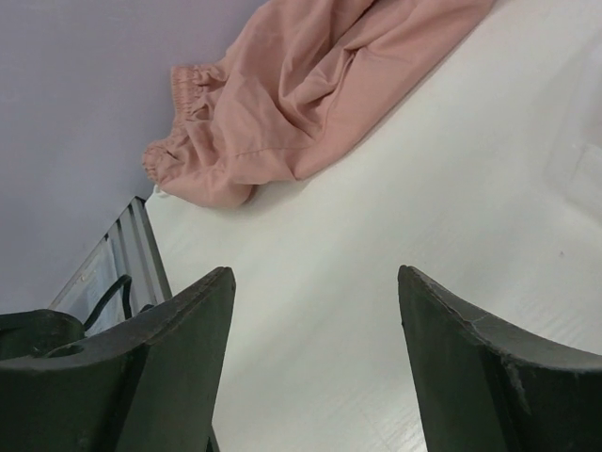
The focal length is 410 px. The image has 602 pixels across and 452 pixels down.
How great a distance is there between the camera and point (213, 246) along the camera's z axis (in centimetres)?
42.7

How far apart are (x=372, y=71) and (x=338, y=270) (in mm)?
167

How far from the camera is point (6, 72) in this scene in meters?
0.461

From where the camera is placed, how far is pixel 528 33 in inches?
11.12

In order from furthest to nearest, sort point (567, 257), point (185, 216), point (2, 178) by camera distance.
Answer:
1. point (2, 178)
2. point (185, 216)
3. point (567, 257)

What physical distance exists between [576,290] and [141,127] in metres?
0.529

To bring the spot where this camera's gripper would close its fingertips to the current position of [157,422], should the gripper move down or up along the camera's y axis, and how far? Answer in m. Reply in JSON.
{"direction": "down", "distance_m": 0.021}

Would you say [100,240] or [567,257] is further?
[100,240]

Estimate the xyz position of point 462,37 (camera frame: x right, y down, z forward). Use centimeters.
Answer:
(12.9, -15.1, 31.8)

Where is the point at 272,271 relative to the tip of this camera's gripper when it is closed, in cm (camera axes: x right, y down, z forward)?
(-2.9, 2.2, 20.6)

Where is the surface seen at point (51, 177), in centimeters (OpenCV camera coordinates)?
(-32.7, -6.3, 54.3)

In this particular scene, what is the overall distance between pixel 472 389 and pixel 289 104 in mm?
330

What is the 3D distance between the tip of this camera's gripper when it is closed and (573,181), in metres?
0.144

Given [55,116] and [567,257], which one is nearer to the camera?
[567,257]

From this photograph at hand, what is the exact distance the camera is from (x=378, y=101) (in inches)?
13.02

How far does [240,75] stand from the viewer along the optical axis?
1.233 ft

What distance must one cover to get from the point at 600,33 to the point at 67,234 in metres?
0.643

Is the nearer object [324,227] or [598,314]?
[598,314]

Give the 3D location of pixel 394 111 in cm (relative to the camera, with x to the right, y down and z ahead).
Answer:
(7.8, -9.5, 33.6)

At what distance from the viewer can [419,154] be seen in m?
0.302

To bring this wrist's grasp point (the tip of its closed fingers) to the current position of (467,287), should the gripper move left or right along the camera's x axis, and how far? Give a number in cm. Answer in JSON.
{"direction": "right", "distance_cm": 9.6}

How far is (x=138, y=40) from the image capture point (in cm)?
49.7

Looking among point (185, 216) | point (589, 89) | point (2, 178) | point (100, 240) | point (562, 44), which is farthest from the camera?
point (100, 240)

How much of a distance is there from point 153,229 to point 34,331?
0.772 feet

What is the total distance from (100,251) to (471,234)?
529 mm

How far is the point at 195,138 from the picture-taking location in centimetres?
43.6

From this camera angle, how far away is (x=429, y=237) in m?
0.269
